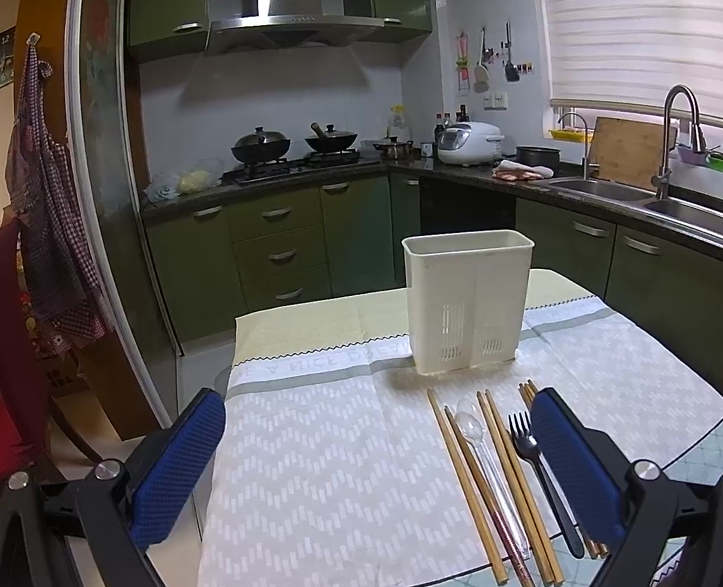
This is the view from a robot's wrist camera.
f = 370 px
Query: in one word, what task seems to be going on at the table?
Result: tidying
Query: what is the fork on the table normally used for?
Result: it's used for picking up and eating food.
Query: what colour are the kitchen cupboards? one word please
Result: green
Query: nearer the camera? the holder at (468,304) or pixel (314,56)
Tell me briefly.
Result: Going with the holder at (468,304).
